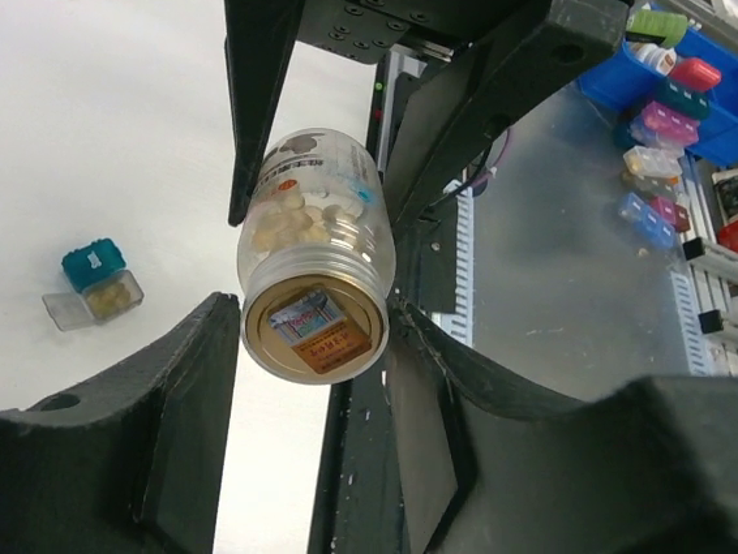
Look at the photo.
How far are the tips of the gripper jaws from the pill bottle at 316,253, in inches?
The pill bottle at 316,253 sits 0.9 inches from the gripper's fingertips.
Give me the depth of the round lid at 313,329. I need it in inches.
From the viewpoint of this photo, the round lid at 313,329 is 5.3 inches away.
